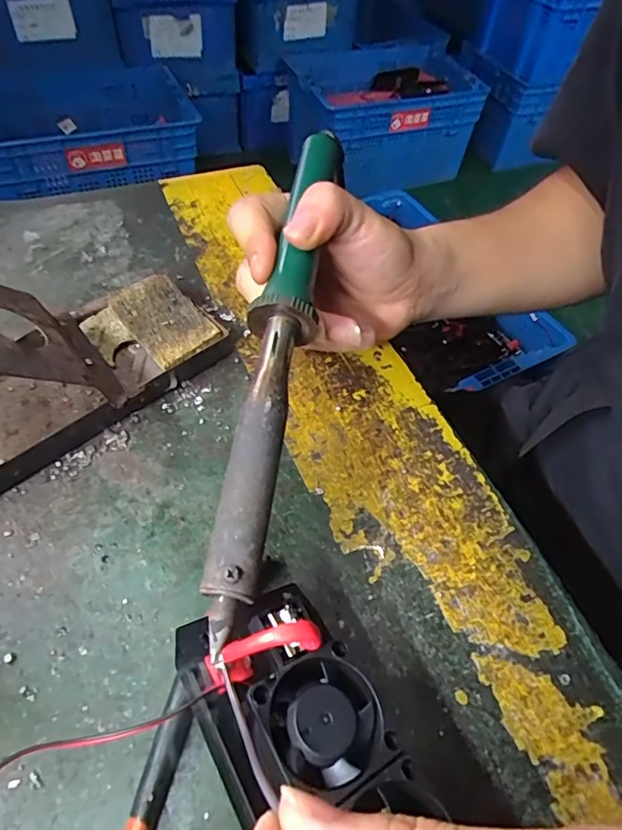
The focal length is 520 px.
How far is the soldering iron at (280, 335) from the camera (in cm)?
23.1
